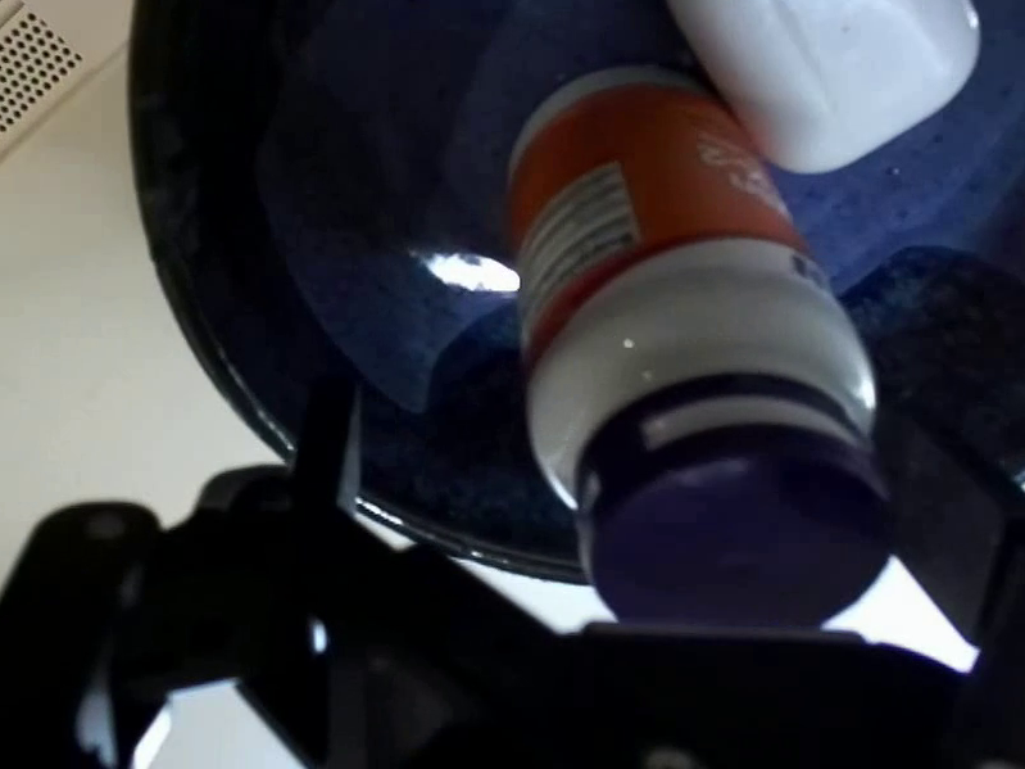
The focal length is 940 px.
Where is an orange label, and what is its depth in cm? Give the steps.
Position in the image: (640, 176)
Edge pixels: (518, 244), (752, 150)
Span in pixels = √((752 − 518)² + (244 − 150)²) = 252 px
True span ≈ 4.6 cm
Distance = focal length × true span ÷ span in pixels = 940 × 4.6 ÷ 252 = 17.2 cm
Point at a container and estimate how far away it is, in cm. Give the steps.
Position in the image: (698, 388)
Edge pixels: (527, 365), (855, 332)
Span in pixels = √((855 − 527)² + (365 − 332)²) = 330 px
True span ≈ 5.0 cm
Distance = focal length × true span ÷ span in pixels = 940 × 5.0 ÷ 330 = 14.2 cm
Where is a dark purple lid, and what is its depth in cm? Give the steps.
Position in the image: (738, 514)
Edge pixels: (583, 503), (885, 499)
Span in pixels = √((885 − 583)² + (503 − 499)²) = 302 px
True span ≈ 4.0 cm
Distance = focal length × true span ÷ span in pixels = 940 × 4.0 ÷ 302 = 12.5 cm
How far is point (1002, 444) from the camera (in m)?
0.190
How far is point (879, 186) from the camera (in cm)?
19.7
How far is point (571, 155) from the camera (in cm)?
17.3
